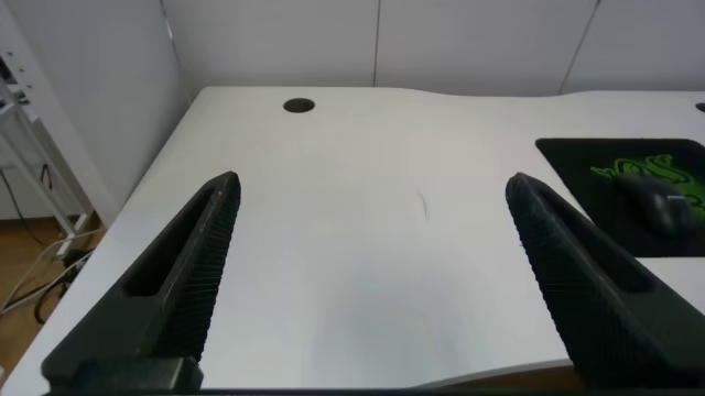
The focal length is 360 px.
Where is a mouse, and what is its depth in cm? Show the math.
Position in the image: (659, 202)
Edges: (640, 217), (674, 186)
Apparent size = sqrt((674 - 640)**2 + (217 - 186)**2) = 46 px
Actual size ~ 5.4 cm
Distance from the camera = focal length * actual size / apparent size = 360 * 5.4 / 46 = 42.3 cm
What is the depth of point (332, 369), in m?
0.302
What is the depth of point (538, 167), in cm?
53.0
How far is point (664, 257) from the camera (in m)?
0.404
